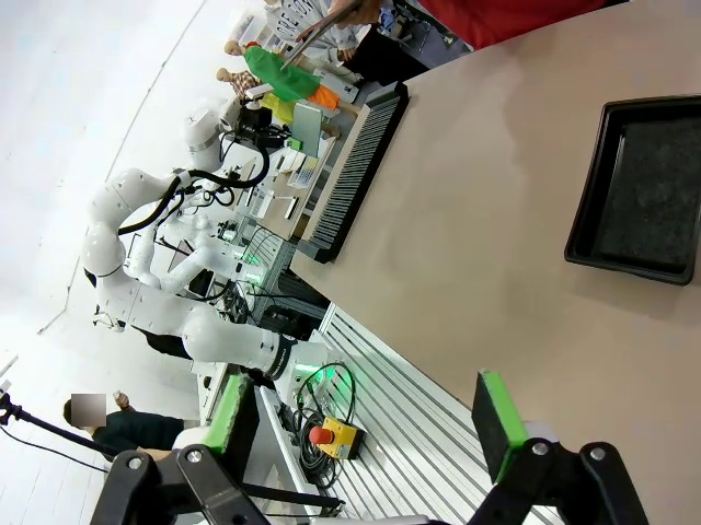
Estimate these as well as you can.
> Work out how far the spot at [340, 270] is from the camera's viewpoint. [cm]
87.2 centimetres
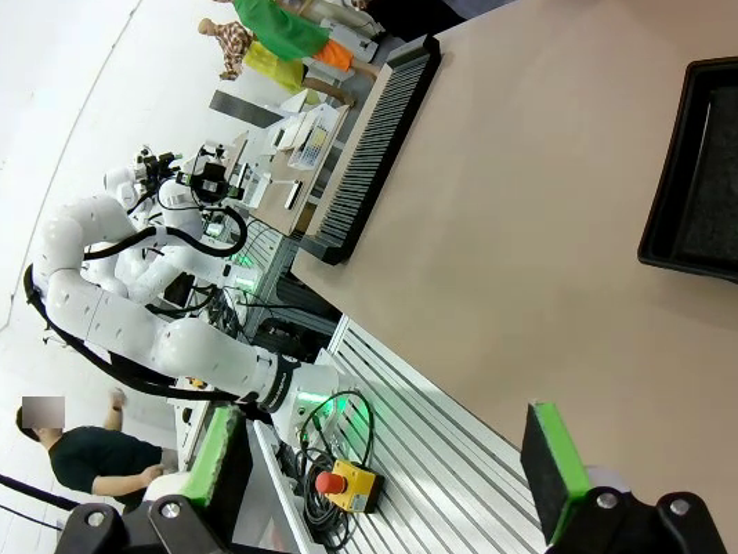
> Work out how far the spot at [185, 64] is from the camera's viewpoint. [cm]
484.6 centimetres
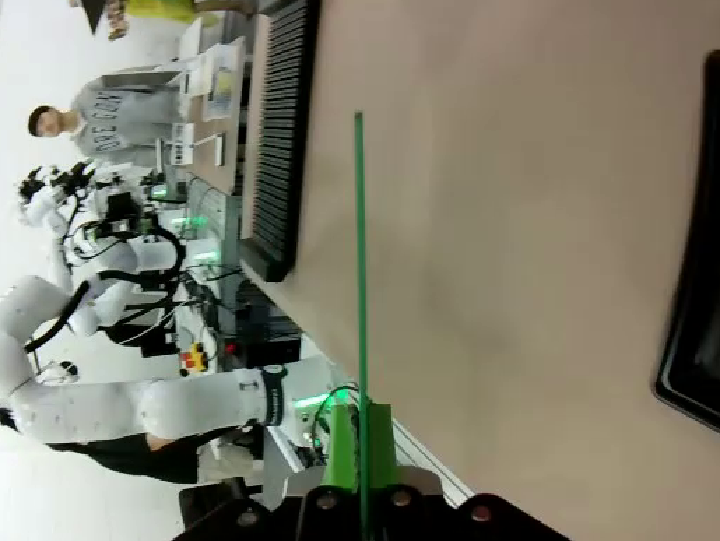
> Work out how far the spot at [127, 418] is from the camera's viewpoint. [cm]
83.7 centimetres
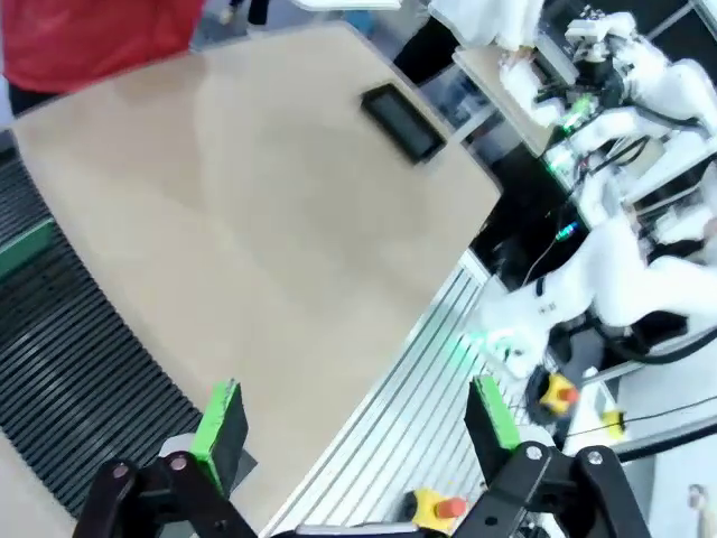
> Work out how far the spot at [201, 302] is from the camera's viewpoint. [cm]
44.4 centimetres
